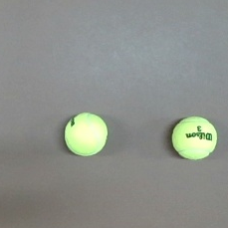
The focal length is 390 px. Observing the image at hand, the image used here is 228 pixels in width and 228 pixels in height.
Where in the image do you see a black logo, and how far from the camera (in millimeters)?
[193, 138], 599 millimeters

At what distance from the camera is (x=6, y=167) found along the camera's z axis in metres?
0.630

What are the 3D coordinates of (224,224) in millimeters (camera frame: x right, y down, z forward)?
(190, 192, 677)

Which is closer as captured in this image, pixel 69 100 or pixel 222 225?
pixel 69 100

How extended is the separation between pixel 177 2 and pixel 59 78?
0.224 m

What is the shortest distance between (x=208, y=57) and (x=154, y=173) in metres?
0.210

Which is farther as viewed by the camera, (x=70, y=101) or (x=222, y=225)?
(x=222, y=225)

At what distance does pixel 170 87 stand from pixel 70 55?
17.3 cm

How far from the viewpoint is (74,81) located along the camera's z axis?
63.4 centimetres

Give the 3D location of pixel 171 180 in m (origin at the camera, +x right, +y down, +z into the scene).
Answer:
(0.097, 0.114, 0.662)

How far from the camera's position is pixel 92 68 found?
63.6 cm

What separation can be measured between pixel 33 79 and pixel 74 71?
0.223ft

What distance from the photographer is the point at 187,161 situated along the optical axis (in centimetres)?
66.3

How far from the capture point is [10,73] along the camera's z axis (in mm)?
622

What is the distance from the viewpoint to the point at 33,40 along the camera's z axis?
623 millimetres

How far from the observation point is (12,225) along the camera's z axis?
0.636 meters

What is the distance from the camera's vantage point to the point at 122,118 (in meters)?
0.647
